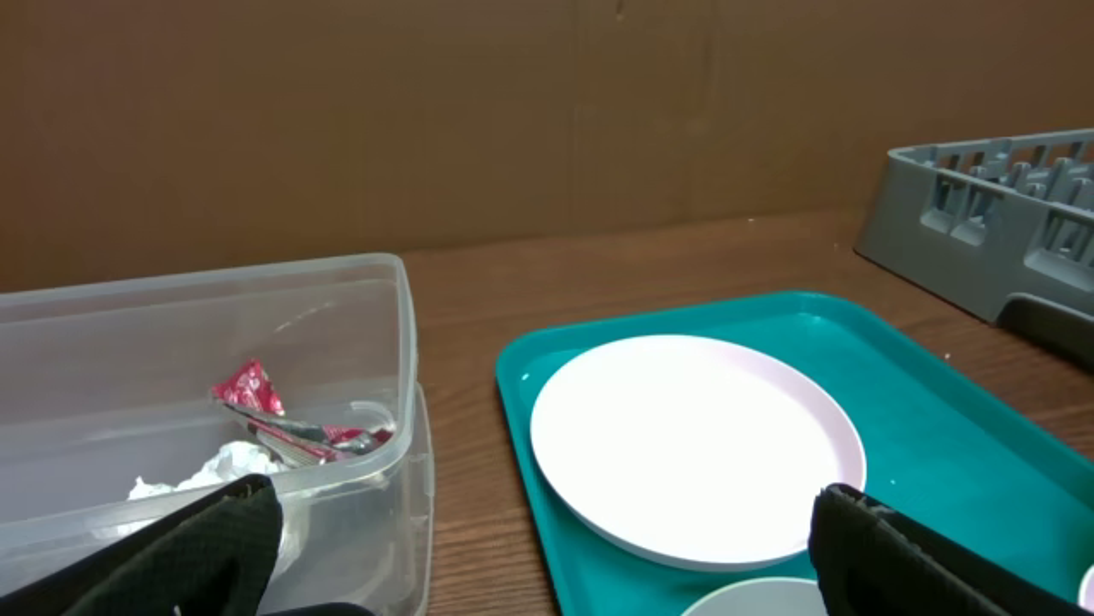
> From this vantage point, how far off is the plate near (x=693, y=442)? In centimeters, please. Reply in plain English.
Looking through the camera, the plate near (x=693, y=442) is about 33.7 centimeters away.
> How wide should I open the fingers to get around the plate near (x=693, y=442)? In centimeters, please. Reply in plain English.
The estimated width of the plate near (x=693, y=442) is 18.2 centimeters.
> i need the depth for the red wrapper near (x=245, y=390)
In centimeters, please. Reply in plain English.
The z-distance from the camera to the red wrapper near (x=245, y=390) is 32.7 centimeters.
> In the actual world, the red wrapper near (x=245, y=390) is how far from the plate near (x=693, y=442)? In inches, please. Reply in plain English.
distance from the red wrapper near (x=245, y=390) to the plate near (x=693, y=442) is roughly 10.6 inches
